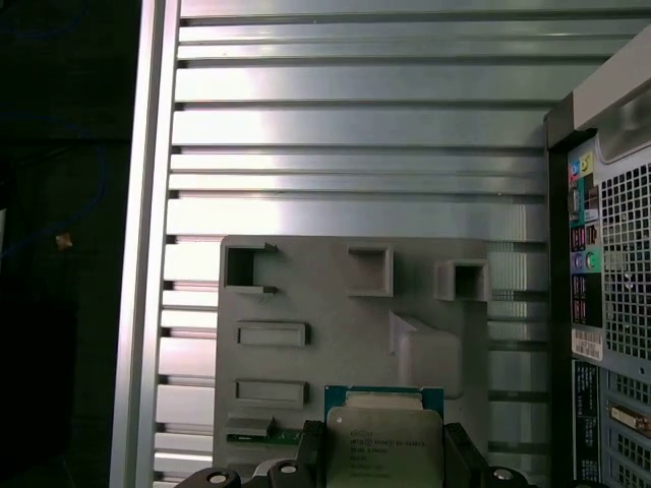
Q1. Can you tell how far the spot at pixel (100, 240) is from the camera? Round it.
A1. approximately 47 in

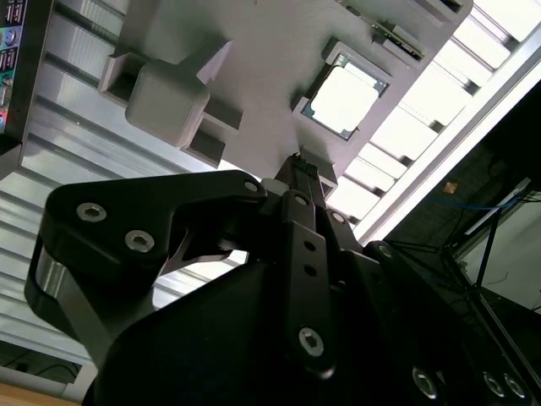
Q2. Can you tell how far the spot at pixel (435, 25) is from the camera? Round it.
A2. approximately 10 in

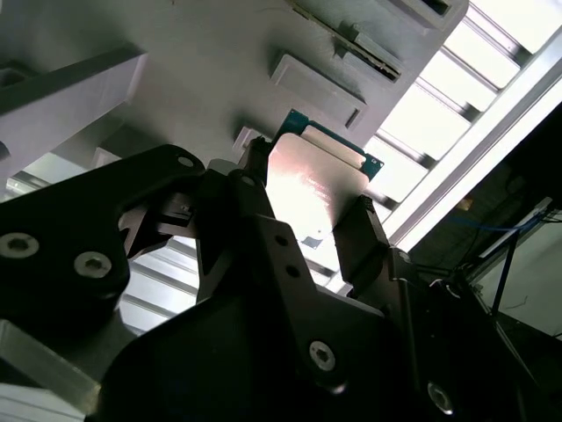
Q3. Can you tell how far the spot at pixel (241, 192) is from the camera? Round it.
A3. approximately 4 in

